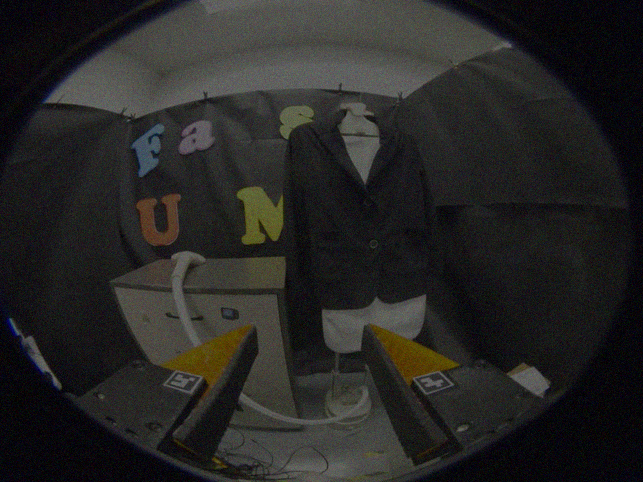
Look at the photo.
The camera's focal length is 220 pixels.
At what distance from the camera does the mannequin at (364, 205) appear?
61.8 centimetres

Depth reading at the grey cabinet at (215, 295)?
46.9 centimetres

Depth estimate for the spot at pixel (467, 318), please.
76.0 centimetres

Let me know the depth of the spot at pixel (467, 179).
69.4 centimetres

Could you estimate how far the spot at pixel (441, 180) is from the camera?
85.4 centimetres

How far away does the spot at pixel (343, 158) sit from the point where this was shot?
60.3 centimetres

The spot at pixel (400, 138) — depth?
60.5 centimetres

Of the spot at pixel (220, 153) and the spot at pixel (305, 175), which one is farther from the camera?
The spot at pixel (220, 153)

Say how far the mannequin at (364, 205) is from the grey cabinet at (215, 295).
49.4 centimetres

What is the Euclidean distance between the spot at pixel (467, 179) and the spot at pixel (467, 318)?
70.2 centimetres

